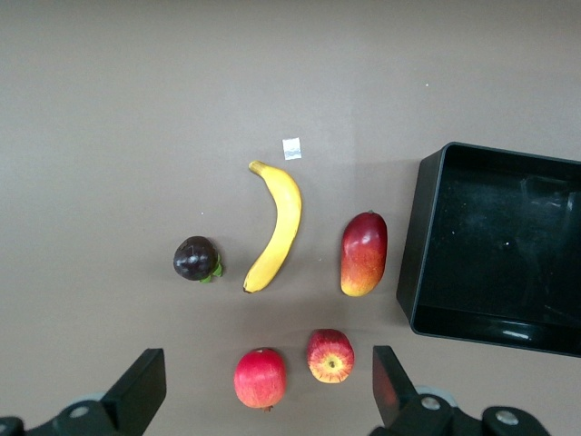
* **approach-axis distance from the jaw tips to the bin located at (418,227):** 31.3 centimetres
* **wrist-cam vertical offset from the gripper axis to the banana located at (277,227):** 2.5 centimetres up
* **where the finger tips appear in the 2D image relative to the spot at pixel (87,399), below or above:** Above
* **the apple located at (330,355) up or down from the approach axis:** Down
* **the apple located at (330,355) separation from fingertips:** 34.1 centimetres
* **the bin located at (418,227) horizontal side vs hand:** Right
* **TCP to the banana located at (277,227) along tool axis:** 33.8 centimetres
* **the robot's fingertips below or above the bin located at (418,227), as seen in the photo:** Below
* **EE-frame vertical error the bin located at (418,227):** 2.8 centimetres up
